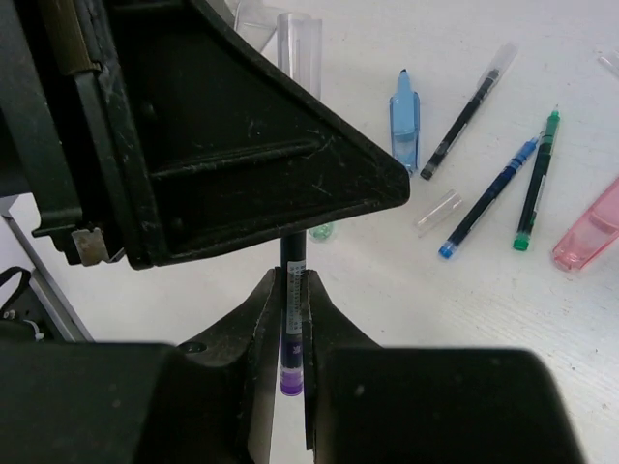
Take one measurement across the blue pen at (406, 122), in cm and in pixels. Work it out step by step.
Physical size ≈ 2.4 cm
Edge pixels: (391, 122), (419, 122)
Apparent size = 419 - 391 = 28 px
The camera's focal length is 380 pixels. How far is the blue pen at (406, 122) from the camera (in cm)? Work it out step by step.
Distance = focal length * physical size / apparent size = 380 * 2.4 / 28 = 32.6 cm
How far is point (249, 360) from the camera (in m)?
0.073
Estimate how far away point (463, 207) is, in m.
0.299
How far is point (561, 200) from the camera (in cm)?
27.1
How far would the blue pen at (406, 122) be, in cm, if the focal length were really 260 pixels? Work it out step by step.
Distance = focal length * physical size / apparent size = 260 * 2.4 / 28 = 22.3 cm
